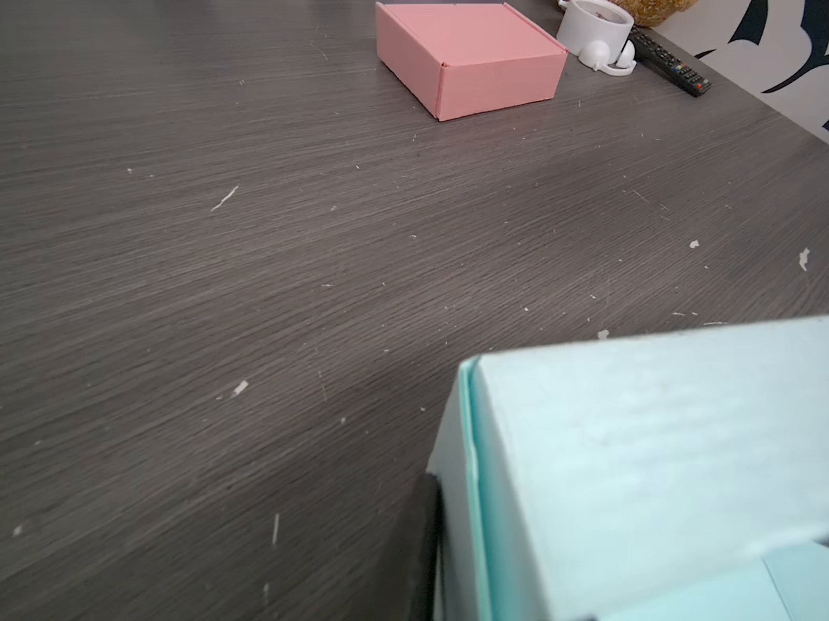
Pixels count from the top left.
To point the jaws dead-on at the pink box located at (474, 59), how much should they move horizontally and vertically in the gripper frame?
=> Right: 1.1 centimeters, up: 12.3 centimeters
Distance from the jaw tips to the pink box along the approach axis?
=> 27.4 centimeters
